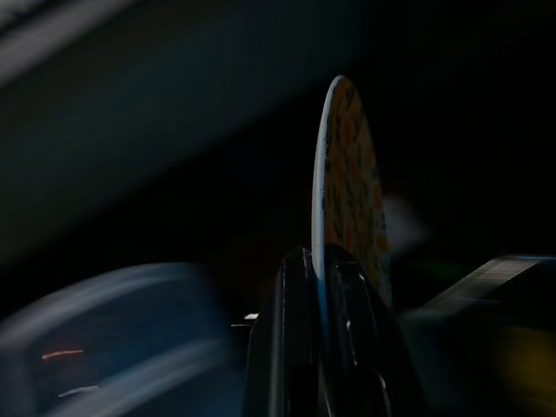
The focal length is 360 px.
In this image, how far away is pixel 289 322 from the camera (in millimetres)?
74

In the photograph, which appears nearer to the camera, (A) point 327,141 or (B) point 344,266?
(B) point 344,266

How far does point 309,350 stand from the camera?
69 mm

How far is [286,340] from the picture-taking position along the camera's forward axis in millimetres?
71

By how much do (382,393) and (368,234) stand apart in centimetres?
13.2

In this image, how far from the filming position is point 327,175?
4.62 inches

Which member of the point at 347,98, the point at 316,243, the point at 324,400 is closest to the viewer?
the point at 324,400

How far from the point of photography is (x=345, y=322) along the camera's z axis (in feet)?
0.241

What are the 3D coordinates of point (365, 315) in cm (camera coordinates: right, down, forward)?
(1.8, 2.3, 7.4)

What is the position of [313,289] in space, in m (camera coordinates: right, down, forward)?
(0.008, 0.020, 0.087)

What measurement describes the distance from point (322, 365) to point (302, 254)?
0.030 metres

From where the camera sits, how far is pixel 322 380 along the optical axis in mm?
72

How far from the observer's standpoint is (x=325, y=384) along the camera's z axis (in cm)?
7.1

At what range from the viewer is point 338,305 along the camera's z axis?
3.11 inches

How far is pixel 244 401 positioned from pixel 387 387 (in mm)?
26

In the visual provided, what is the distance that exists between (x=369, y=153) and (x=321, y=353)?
15.6cm

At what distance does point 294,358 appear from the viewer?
6.8 cm

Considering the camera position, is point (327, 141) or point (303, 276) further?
point (327, 141)

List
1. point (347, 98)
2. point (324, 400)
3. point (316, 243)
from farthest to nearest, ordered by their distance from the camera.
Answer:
point (347, 98)
point (316, 243)
point (324, 400)

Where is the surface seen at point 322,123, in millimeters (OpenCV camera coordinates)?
(16, -32, 134)

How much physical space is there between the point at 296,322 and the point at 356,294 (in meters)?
0.015

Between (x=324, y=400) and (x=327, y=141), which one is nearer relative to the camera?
(x=324, y=400)
